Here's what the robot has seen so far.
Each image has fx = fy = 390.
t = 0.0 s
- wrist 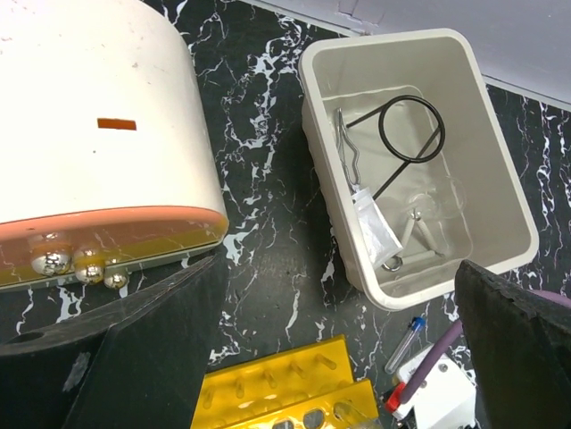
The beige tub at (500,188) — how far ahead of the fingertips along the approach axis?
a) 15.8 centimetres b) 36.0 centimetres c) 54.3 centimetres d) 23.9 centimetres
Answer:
d
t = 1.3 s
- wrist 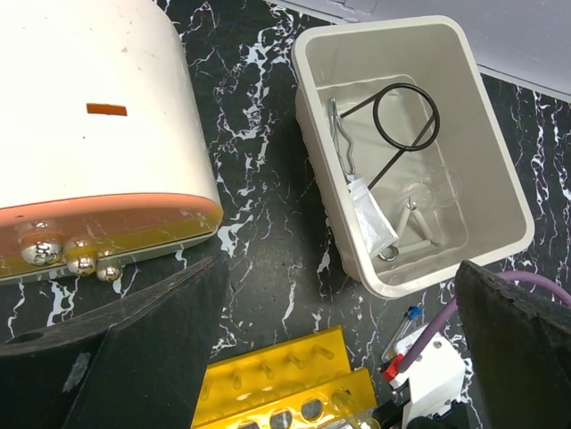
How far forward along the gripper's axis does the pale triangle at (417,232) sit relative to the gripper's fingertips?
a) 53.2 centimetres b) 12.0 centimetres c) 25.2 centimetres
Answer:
c
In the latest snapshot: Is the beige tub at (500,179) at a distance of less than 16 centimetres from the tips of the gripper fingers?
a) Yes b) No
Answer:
b
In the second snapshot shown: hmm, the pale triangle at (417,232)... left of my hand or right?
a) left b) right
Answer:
b
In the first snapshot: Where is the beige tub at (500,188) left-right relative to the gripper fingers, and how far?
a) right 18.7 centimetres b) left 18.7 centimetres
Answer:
a
